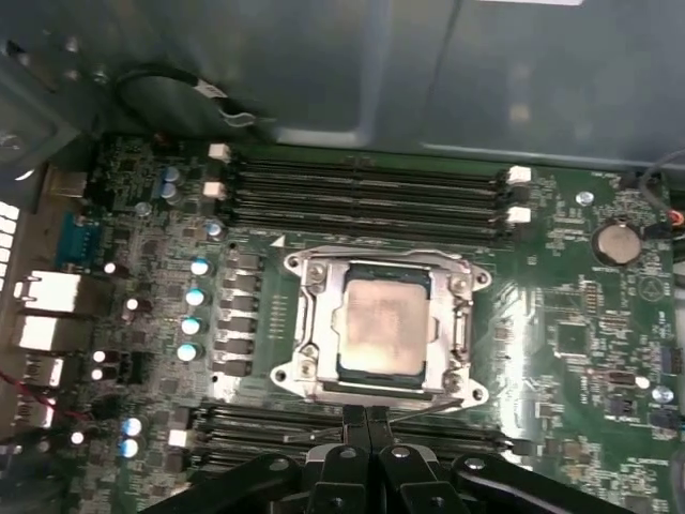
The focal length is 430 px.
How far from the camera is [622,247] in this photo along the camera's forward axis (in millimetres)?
206

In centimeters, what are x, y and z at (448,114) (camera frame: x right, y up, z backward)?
(4.8, 6.5, -18.7)

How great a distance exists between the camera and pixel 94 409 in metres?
0.188

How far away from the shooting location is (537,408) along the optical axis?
19.9 centimetres

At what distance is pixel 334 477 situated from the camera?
0.098 metres

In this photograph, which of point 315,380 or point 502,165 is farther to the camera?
point 502,165

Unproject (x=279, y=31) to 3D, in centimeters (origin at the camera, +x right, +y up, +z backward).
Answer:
(-2.1, 8.1, -14.9)

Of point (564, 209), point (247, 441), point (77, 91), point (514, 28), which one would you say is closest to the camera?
point (514, 28)

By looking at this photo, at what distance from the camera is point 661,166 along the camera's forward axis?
8.34 inches

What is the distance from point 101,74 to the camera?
175 millimetres

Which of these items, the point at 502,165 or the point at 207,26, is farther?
the point at 502,165

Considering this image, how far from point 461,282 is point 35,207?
20.0 cm

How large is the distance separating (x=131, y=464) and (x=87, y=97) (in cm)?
16.5

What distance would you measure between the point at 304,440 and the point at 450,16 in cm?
17.8

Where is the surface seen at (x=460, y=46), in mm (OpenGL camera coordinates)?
(41, 74, -145)

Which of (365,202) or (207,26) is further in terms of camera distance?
(365,202)

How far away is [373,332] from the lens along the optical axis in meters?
0.199

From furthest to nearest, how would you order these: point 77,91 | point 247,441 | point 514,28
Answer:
1. point 247,441
2. point 77,91
3. point 514,28

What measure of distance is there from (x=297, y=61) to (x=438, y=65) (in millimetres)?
54

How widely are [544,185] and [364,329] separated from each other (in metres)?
0.120

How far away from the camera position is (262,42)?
156 millimetres

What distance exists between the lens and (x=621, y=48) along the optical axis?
0.452ft

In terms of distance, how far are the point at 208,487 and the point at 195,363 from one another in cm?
11.9
